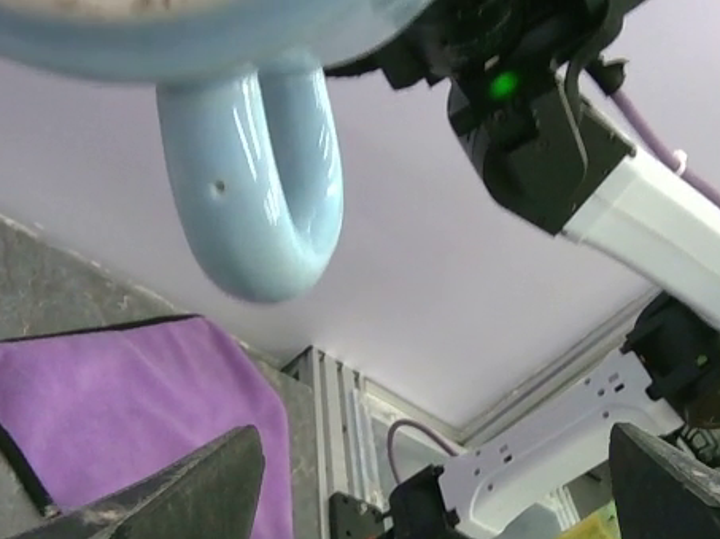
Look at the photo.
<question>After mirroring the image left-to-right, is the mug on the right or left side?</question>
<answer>right</answer>
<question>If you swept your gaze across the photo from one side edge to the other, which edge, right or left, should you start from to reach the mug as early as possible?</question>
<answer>left</answer>
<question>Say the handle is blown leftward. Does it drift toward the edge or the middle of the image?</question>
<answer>the edge</answer>
